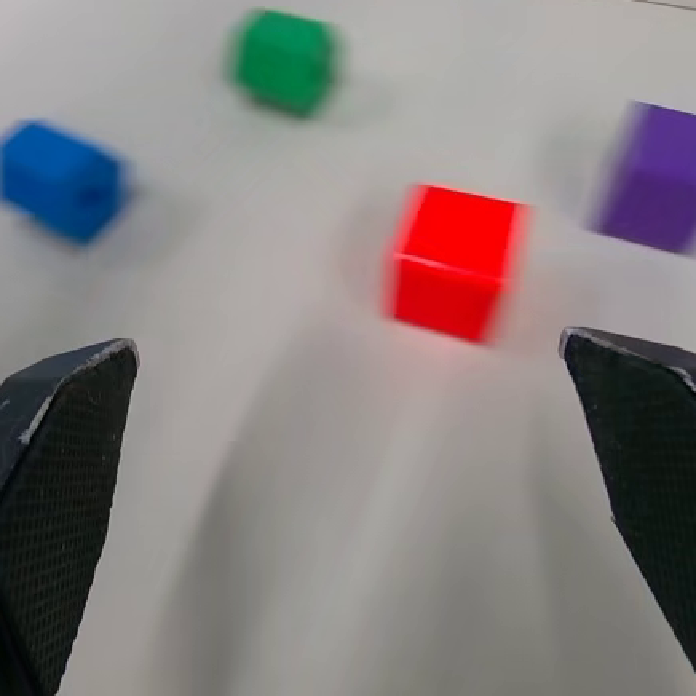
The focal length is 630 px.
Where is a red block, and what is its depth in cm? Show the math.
Location: (457, 261)
Edge pixels: (435, 331), (470, 193)
Size in pixels = √((470 - 435)² + (331 - 193)²) = 142 px
True size ≈ 3.8 cm
Distance = focal length × true size / size in pixels = 630 × 3.8 / 142 = 16.9 cm
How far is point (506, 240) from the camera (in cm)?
15.8
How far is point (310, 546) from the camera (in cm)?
14.2
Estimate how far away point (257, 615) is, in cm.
13.4
